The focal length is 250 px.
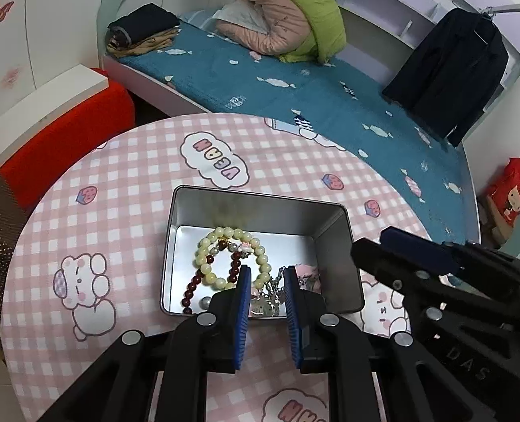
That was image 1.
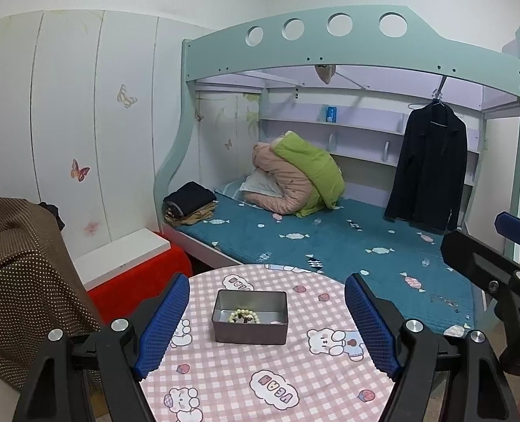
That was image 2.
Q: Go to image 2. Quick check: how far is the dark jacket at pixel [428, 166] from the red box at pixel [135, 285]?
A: 189.3 cm
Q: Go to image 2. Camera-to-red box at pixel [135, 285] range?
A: 116.9 cm
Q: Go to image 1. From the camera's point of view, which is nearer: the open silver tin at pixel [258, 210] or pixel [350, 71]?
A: the open silver tin at pixel [258, 210]
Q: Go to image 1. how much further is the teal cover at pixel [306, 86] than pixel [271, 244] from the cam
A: 76.6 cm
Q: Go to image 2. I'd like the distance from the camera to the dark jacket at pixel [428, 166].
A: 128.2 cm
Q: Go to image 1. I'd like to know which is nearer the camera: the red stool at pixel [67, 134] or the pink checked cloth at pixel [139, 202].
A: the pink checked cloth
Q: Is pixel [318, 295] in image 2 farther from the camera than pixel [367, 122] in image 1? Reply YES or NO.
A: NO
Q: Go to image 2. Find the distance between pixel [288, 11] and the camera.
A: 175.2 cm
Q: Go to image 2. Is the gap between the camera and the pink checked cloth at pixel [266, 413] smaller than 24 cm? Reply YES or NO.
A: NO
